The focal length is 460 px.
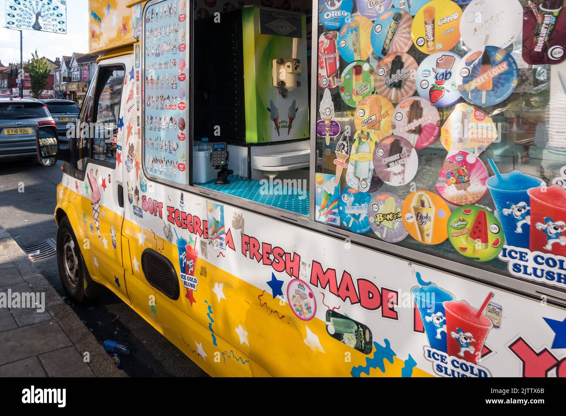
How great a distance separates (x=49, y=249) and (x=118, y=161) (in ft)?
12.3

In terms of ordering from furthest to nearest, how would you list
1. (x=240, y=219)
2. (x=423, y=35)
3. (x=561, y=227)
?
1. (x=240, y=219)
2. (x=423, y=35)
3. (x=561, y=227)

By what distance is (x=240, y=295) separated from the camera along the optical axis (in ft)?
7.76

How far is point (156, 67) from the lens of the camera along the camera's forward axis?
9.71 ft

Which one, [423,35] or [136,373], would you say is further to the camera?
[136,373]

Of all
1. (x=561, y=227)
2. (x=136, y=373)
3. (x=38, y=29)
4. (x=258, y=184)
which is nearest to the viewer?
(x=561, y=227)

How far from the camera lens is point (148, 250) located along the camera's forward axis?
3.15m

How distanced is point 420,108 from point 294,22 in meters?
2.26

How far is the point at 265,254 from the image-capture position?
85.8 inches

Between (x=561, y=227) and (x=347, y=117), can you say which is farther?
(x=347, y=117)

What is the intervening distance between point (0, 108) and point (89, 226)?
35.4 feet

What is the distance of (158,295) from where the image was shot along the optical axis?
10.3 ft

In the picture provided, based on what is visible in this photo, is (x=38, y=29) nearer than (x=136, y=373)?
No

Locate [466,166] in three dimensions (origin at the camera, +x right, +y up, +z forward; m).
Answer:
(0.55, 0.13, 1.40)

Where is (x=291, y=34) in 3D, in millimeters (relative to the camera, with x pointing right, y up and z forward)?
(60, 1290, 3441)

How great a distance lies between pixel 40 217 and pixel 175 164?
20.8 ft

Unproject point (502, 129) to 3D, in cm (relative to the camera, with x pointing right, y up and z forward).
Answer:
(62, 22, 132)

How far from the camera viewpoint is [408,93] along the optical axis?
1.54 meters

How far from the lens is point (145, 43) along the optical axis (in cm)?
307

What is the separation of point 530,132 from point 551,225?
257mm

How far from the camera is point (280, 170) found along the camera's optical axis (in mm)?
3146

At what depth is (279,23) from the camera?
132 inches

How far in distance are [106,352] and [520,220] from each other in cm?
345
